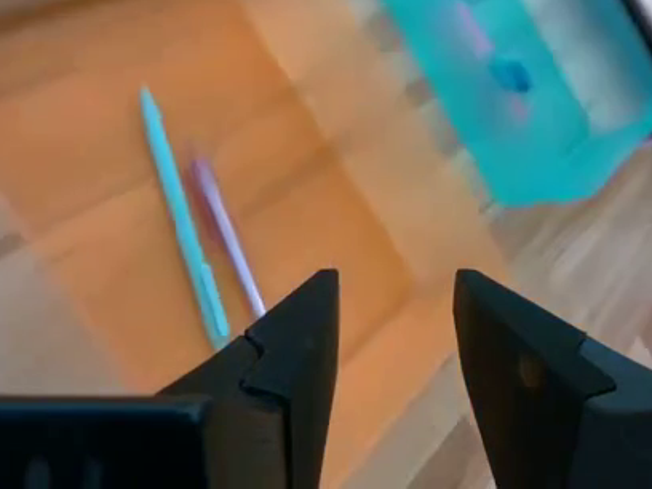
**Question:** To tow the purple pen at (227, 238) closer to the centre of the photo, which side of it should the rope be tied to, right or left?
(a) left
(b) right
**Answer:** b

**Question:** If I add a logo on one half, which half keeps it off the teal pen at (182, 234), right or left?
(a) right
(b) left
**Answer:** a

